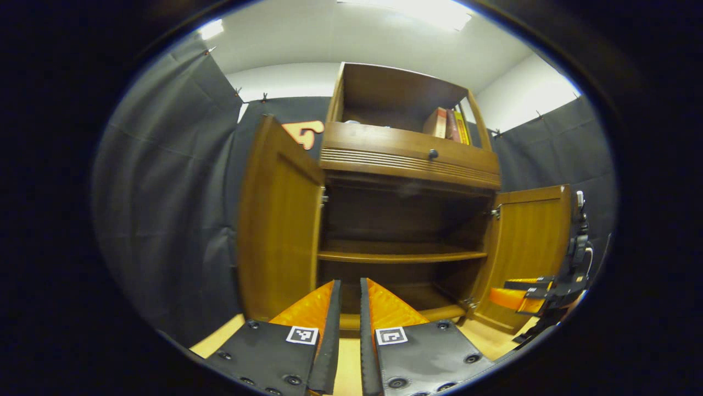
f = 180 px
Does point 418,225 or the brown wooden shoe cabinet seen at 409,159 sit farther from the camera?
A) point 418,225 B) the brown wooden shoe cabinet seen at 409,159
A
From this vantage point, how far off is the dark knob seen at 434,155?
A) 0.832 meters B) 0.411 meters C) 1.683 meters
B
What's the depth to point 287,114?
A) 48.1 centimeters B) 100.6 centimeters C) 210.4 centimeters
B
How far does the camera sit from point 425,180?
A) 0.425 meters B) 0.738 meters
A
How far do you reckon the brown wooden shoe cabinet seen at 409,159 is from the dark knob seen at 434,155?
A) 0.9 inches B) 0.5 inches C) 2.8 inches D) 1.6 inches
C
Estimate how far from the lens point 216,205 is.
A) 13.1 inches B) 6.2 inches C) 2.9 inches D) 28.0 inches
D
